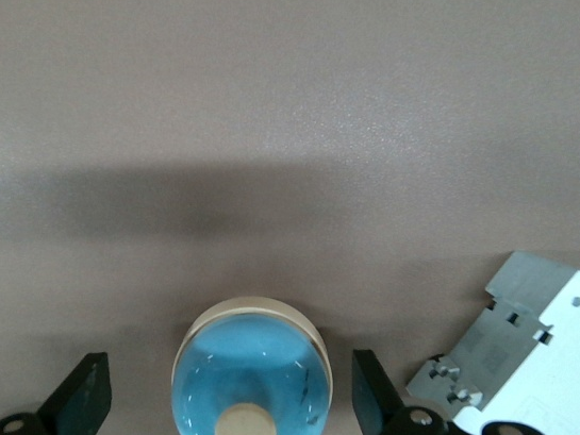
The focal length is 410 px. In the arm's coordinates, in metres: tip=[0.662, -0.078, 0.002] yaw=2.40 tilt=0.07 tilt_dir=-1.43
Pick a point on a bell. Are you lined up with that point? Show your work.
Bell: pixel (252, 388)
Spot straight below the gripper: (230, 358)
Gap right in the picture ≈ 0.011 m
Gap up in the picture ≈ 0.002 m
Picture right, in the arm's axes = (cos(yaw), sin(yaw)) = (cos(2.40), sin(2.40)) = (-0.737, 0.675)
Picture up, in the arm's axes = (-sin(yaw), cos(yaw)) = (-0.675, -0.737)
Move = gap right × picture right + gap up × picture up = 0.011 × (-0.737, 0.675) + 0.002 × (-0.675, -0.737) = (-0.009, 0.006) m
Goal = tip + move = (0.662, -0.078) + (-0.009, 0.006) = (0.653, -0.072) m
Length of the move = √((-0.009)² + 0.006²) = 0.011 m
Lined up (within 0.02 m)? 0.011 < 0.02, so yes
